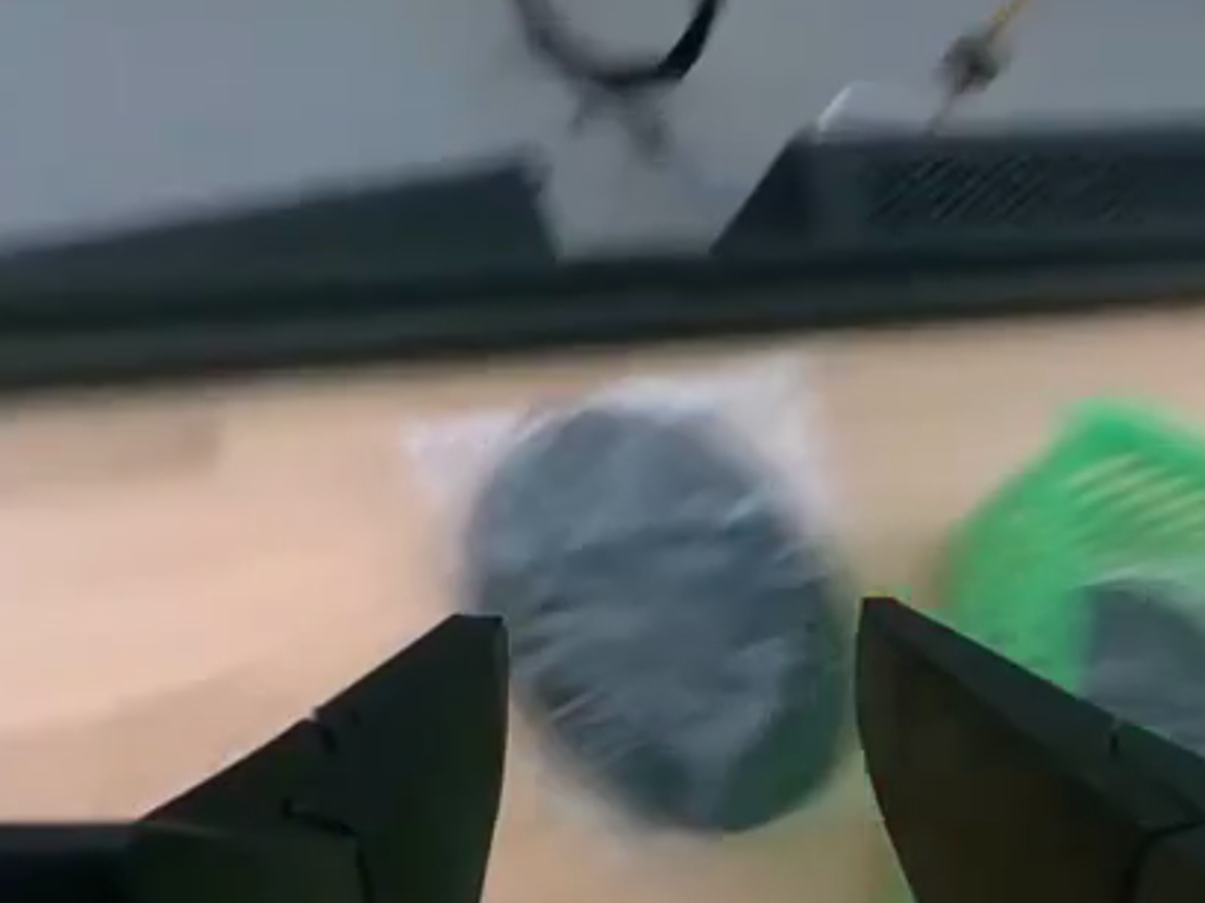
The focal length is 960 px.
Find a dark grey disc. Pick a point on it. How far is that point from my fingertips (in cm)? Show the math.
Where the fingertips would meet: at (678, 633), depth ≈ 11.0 cm
Dark grey disc: at (645, 560), depth ≈ 22.2 cm
Forward = object depth - fingertip depth = 22.2 - 11.0 = 11.2 cm
Right of the fingertips ≈ 0.3 cm
Down from the fingertips ≈ 0.3 cm
Straight-line distance = √(forward² + right² + down²) = √(11.2² + 0.3² + 0.3²) = 11.2 cm
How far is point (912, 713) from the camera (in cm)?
8.9
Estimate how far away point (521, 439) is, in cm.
22.5
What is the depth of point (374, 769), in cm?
6.7
